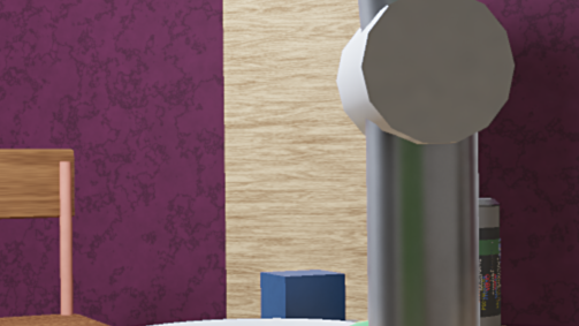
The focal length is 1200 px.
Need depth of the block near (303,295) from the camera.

Looks like 40.5 inches.

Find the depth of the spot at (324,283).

That's 40.8 inches.

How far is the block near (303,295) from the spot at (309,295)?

Roughly 0.2 inches.

